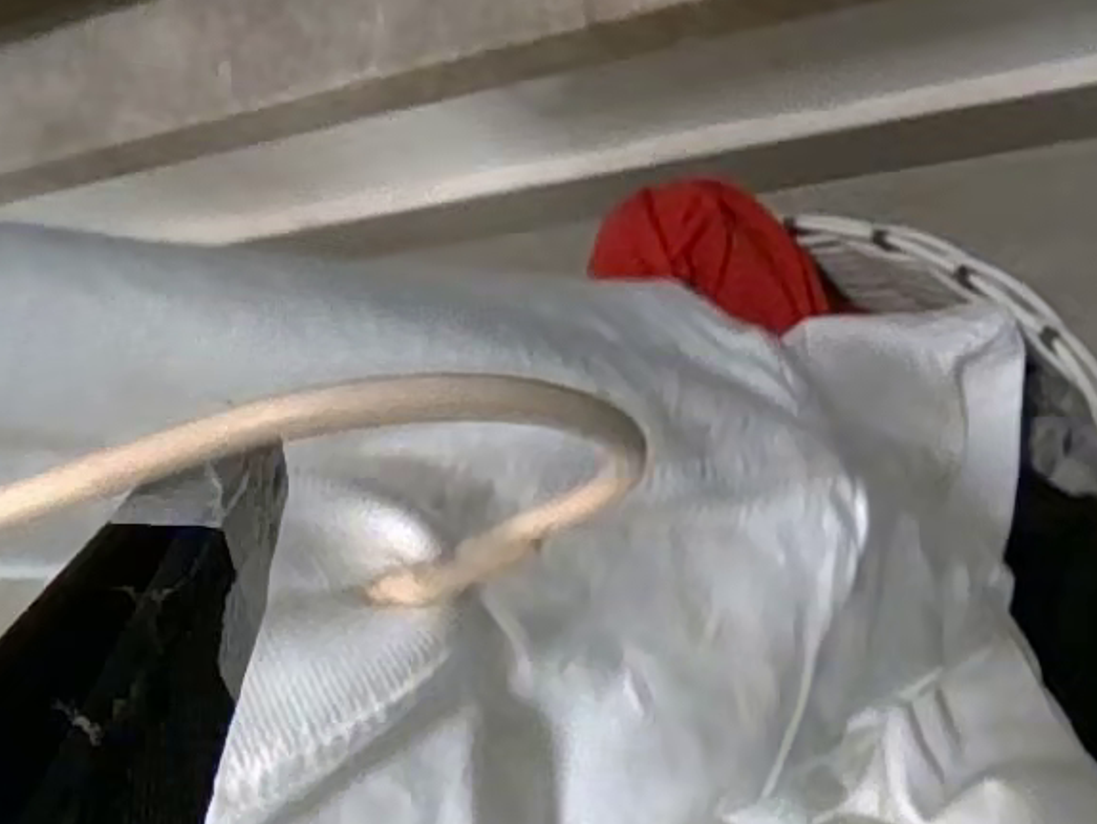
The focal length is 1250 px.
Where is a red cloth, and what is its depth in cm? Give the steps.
Position in the image: (694, 232)
Opposite edges: (610, 214), (822, 279)
Size in pixels = √((822 − 610)² + (279 − 214)²) = 222 px
True size ≈ 8.9 cm
Depth = focal length × true size ÷ size in pixels = 1250 × 8.9 ÷ 222 = 50.1 cm
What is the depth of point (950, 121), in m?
0.76
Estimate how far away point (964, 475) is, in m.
0.43
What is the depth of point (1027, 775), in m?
0.39
